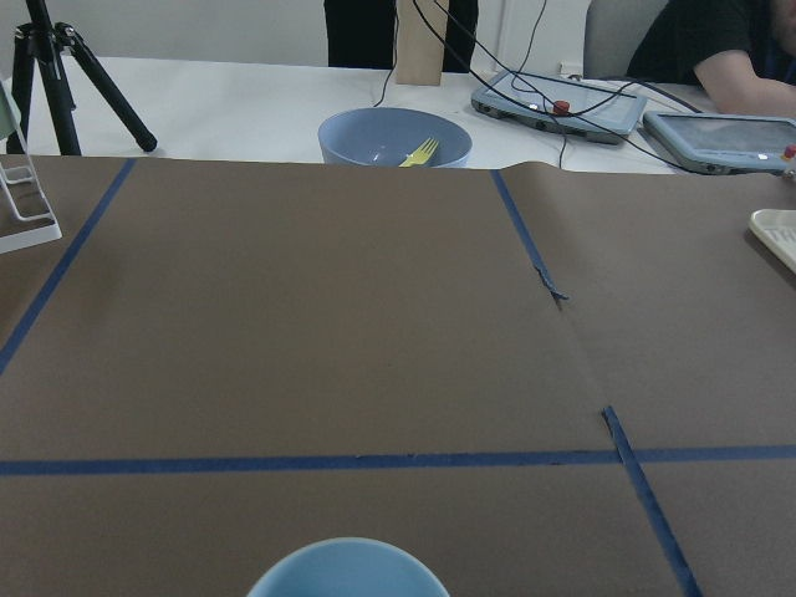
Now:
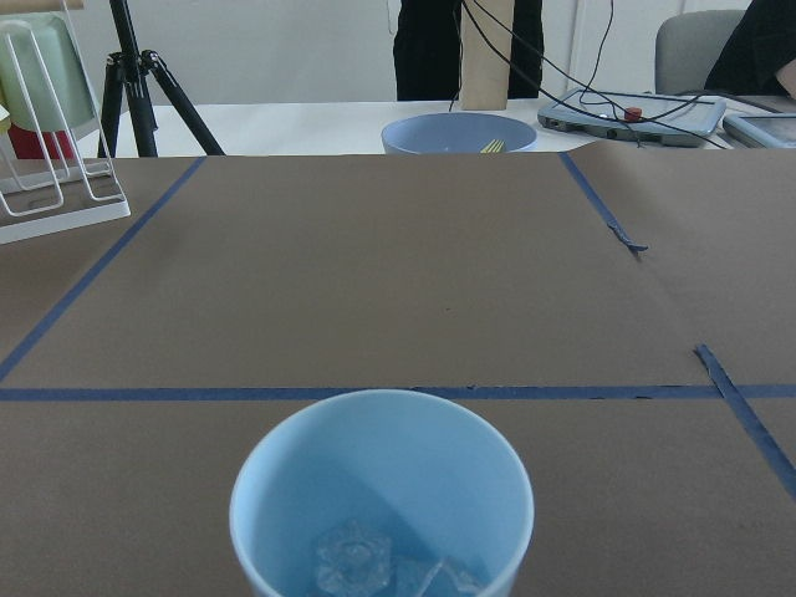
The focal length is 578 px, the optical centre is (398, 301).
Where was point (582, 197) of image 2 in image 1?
[512, 228]
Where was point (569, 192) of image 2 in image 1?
[500, 222]
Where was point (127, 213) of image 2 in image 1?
[58, 235]
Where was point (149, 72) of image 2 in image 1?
[66, 50]
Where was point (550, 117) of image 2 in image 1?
[482, 103]
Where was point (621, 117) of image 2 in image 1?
[550, 110]
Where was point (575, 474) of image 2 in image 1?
[499, 546]
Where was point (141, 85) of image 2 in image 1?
[56, 64]
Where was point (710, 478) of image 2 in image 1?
[607, 546]
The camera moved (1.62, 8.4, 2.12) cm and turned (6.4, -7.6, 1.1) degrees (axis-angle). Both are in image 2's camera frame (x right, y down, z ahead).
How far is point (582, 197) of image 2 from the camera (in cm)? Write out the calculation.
Same point in image 1: (512, 228)
Lens distortion: small
Without the rotation = (512, 228) rotated by (-6.4, 7.6, -1.1) degrees = (592, 289)
Shift in y = 289 - 197 = 92 px
Pixels from centre = 289 - 301 = -12 px
Depth = (focal length * move down - pixels from centre * move ahead) / shift = (578 * 8.4 - (-12) * 2.12) / 92 = (4855.2 - (-25.44)) / 92 = 4880.64 / 92 = 53.1 cm
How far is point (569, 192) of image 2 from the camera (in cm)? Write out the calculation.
Same point in image 1: (500, 222)
Lens distortion: small
Without the rotation = (500, 222) rotated by (-6.4, 7.6, -1.1) degrees = (579, 283)
Shift in y = 283 - 192 = 91 px
Pixels from centre = 283 - 301 = -18 px
Depth = (focal length * move down - pixels from centre * move ahead) / shift = (578 * 8.4 - (-18) * 2.12) / 91 = (4855.2 - (-38.16)) / 91 = 4893.36 / 91 = 53.8 cm
